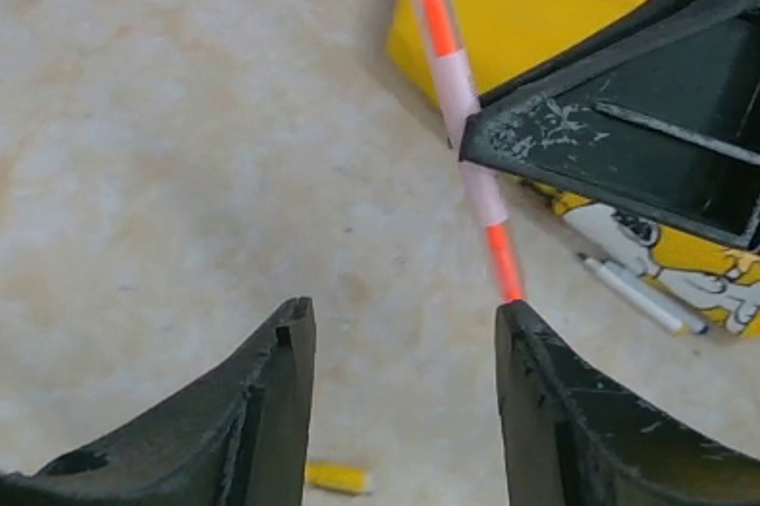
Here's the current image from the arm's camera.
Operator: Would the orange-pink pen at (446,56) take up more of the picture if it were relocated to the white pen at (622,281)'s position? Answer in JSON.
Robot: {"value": "no"}
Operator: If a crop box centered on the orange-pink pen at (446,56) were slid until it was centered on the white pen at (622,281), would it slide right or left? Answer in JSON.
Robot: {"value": "right"}
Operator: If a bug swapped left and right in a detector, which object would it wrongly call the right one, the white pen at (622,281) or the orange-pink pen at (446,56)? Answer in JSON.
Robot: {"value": "the orange-pink pen"}
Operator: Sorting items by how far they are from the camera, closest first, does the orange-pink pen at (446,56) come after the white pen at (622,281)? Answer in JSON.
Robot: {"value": "no"}
